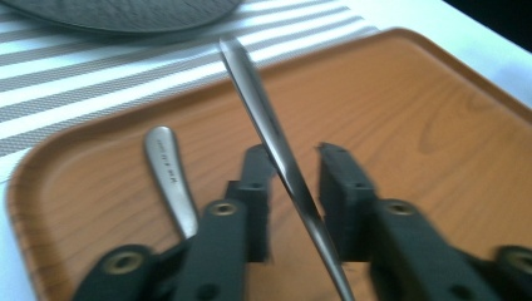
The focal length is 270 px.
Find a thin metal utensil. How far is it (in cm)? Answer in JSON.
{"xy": [161, 149], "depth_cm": 14.5}
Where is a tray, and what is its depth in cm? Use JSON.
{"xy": [379, 97], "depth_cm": 23.5}
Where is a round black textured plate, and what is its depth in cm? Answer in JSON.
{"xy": [108, 15], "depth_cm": 19.6}
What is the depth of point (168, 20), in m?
0.205
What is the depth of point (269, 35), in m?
0.253
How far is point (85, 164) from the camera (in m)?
0.137
